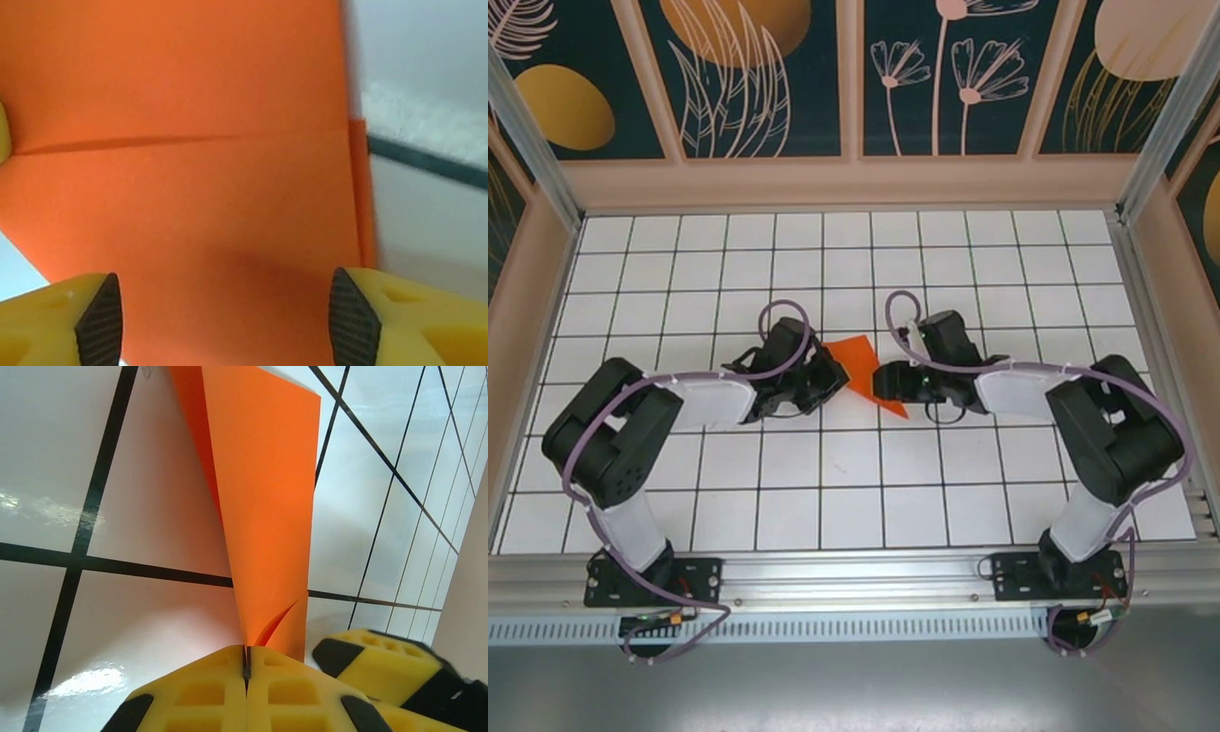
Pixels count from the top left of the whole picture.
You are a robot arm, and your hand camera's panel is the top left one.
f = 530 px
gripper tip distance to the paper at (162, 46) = 6.3 cm
